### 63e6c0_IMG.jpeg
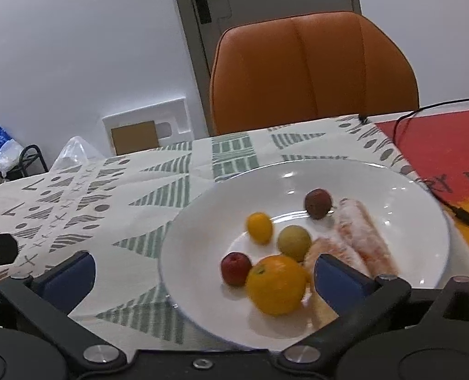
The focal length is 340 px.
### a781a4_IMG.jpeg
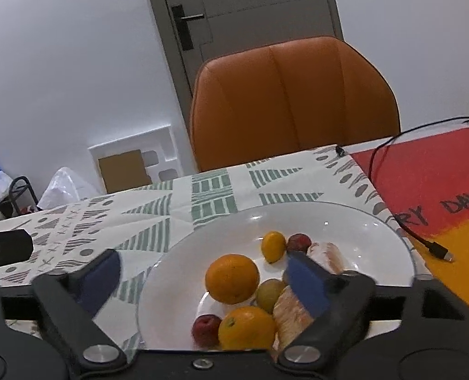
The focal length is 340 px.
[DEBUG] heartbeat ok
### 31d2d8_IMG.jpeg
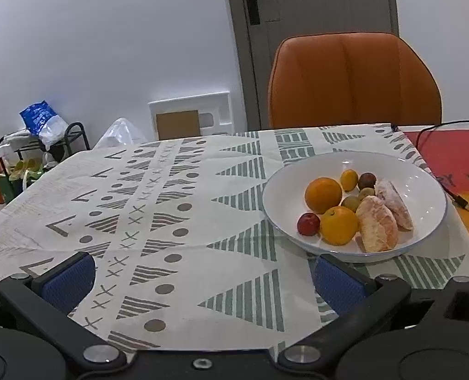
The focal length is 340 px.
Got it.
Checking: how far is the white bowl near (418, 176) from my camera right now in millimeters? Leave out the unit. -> 371
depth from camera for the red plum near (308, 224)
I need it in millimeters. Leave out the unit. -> 348
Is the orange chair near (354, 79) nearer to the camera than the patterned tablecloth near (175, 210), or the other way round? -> patterned tablecloth
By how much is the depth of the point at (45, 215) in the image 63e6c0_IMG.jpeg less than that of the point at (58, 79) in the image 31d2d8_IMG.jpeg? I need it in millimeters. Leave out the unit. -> 1435
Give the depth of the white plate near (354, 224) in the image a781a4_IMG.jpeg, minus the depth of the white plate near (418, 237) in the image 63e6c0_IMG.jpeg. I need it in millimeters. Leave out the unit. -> 70
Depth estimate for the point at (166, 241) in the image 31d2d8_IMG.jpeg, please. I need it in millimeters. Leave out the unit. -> 387
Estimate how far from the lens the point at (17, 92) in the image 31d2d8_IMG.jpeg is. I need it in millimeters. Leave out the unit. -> 1889
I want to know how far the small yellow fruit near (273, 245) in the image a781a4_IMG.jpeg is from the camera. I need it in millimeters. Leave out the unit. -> 302
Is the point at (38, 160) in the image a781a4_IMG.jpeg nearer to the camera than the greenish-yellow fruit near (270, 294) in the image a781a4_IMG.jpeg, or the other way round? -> greenish-yellow fruit near (270, 294) in the image a781a4_IMG.jpeg
